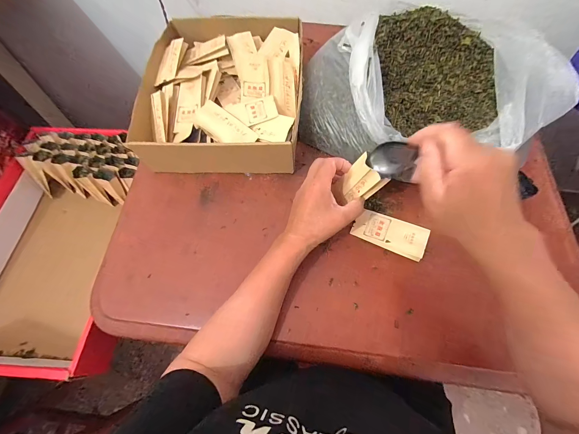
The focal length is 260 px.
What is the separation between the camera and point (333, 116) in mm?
436

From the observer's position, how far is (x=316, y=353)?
37.0 centimetres

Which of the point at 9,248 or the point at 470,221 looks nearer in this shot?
the point at 470,221

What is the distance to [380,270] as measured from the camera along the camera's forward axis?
1.308 feet

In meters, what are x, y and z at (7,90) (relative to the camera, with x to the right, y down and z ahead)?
(-0.876, -0.392, 0.817)

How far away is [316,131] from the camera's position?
461mm

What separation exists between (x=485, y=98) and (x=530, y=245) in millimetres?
277

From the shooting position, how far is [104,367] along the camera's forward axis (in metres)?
0.521

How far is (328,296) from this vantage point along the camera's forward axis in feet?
1.290

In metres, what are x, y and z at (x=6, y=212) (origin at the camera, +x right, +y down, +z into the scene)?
(-0.631, -0.010, 0.586)

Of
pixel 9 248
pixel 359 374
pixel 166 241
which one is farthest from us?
pixel 9 248

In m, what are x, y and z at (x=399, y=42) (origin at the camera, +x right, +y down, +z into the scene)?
(0.179, -0.284, 0.427)

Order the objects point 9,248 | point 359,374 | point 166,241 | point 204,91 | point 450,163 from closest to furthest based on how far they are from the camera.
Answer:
point 450,163 → point 359,374 → point 166,241 → point 204,91 → point 9,248

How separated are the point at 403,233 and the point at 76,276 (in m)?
0.802

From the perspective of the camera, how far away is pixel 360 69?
15.02 inches

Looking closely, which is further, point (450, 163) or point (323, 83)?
point (323, 83)

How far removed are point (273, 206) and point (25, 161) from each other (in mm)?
594

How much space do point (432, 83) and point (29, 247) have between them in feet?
3.005

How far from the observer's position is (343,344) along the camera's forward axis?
376mm

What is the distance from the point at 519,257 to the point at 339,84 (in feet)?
1.115

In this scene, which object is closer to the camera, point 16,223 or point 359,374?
point 359,374

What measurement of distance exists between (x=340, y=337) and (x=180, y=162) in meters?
0.404

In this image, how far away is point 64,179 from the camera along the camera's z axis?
2.043ft
